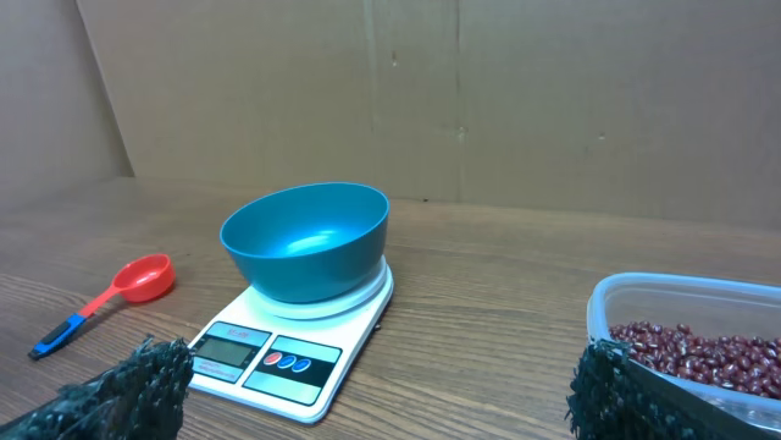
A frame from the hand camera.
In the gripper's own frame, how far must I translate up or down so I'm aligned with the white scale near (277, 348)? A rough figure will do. You'd move 7 inches down.
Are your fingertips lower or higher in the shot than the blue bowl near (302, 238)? In the shot, the fingertips appear lower than the blue bowl near (302, 238).
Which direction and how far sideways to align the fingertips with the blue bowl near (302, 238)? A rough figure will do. 4 inches to the left, approximately.
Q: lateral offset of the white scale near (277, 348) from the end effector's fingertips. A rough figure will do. 4 inches to the left, approximately.
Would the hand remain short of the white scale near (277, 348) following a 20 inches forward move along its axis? No.
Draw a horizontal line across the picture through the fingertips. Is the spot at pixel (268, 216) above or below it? The spot at pixel (268, 216) appears above the fingertips in the picture.
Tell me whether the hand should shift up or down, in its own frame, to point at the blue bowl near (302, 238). Shift down.
